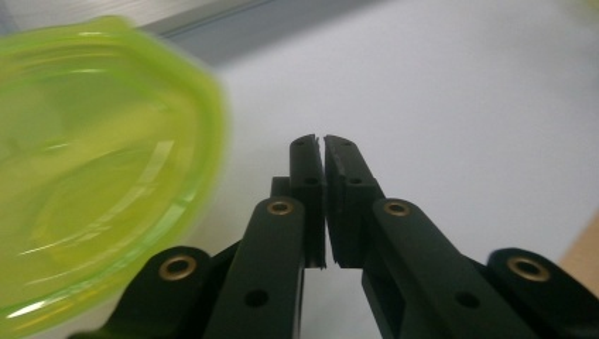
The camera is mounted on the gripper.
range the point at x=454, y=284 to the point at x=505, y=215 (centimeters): 14.7
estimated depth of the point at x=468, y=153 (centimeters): 19.0
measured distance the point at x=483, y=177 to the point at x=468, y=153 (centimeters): 1.7
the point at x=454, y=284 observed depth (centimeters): 5.4
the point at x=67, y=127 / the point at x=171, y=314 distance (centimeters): 16.2
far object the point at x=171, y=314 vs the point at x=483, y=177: point at x=483, y=177
